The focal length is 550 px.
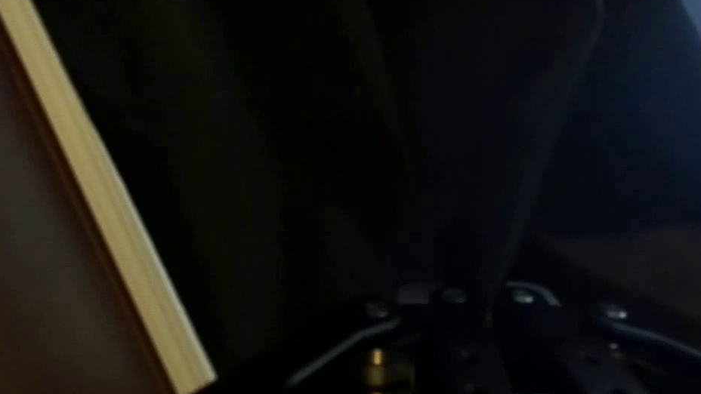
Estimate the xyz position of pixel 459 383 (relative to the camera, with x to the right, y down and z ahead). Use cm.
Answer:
(1.8, 3.0, 8.9)

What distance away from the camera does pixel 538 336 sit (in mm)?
107

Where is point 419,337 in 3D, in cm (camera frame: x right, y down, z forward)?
(1.5, 3.0, 11.7)

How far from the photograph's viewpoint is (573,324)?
4.53 inches

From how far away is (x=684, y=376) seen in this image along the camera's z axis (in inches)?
4.10

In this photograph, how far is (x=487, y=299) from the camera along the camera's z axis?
0.134 meters

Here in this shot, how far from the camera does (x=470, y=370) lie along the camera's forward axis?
92 mm

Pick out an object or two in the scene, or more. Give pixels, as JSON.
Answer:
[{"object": "curtain", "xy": [335, 129]}]

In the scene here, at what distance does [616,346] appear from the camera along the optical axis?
4.36 inches

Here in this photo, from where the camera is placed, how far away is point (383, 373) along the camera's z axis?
116mm

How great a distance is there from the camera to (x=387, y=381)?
0.384 feet
